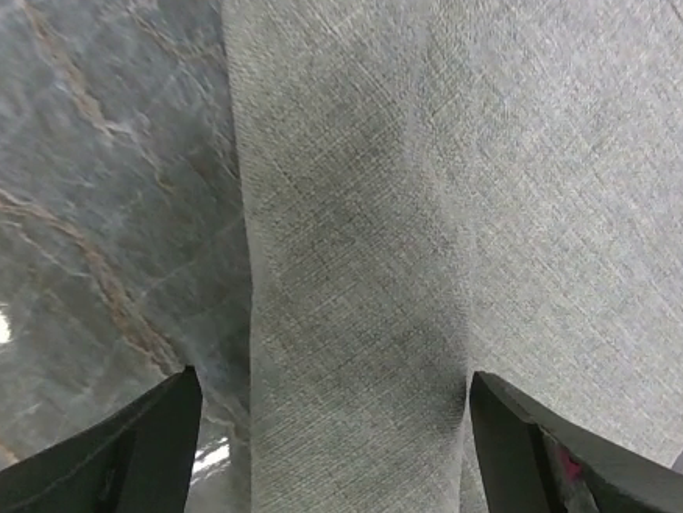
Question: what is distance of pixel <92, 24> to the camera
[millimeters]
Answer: 132

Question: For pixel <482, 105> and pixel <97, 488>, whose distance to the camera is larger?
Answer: pixel <482, 105>

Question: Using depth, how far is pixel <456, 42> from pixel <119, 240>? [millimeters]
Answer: 92

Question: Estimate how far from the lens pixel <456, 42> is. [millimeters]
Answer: 147

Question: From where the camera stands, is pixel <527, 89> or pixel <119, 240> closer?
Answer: pixel <119, 240>

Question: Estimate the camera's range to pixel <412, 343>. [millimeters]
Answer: 139

